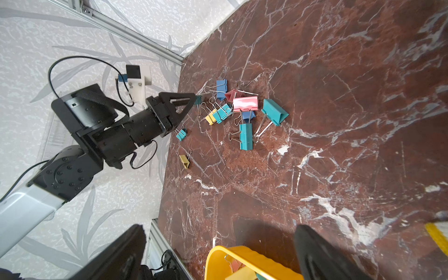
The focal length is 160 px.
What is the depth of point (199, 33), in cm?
61.3
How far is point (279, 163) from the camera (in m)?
0.276
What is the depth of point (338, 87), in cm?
22.4
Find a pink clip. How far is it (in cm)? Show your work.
Pixel: (245, 104)
Endpoints: (233, 105), (257, 103)
Size in pixels = sqrt((257 - 233)^2 + (105 - 103)^2) = 24 px
Actual size: about 5.0 cm
Depth = focal length * actual size / size in pixels = 160 * 5.0 / 24 = 33.3 cm
